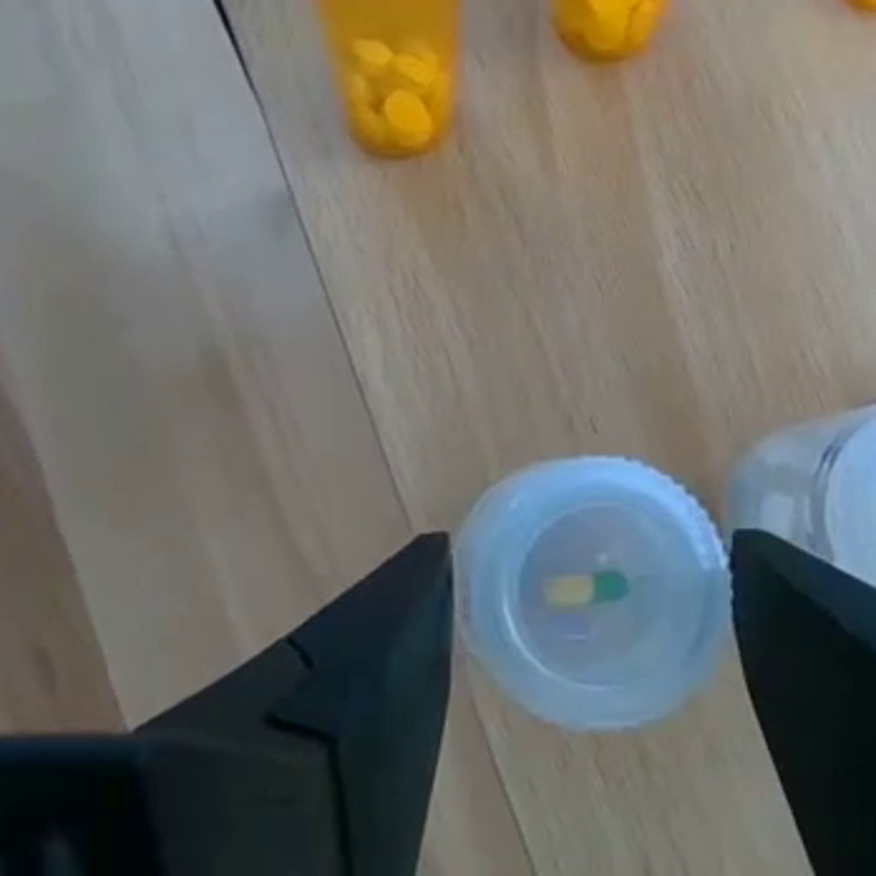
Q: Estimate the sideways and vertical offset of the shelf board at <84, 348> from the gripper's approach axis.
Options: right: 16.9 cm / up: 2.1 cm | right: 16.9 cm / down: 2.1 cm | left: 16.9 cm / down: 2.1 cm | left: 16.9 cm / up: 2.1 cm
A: left: 16.9 cm / down: 2.1 cm
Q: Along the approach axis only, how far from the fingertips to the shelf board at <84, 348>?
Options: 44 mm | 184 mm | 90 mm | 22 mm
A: 184 mm
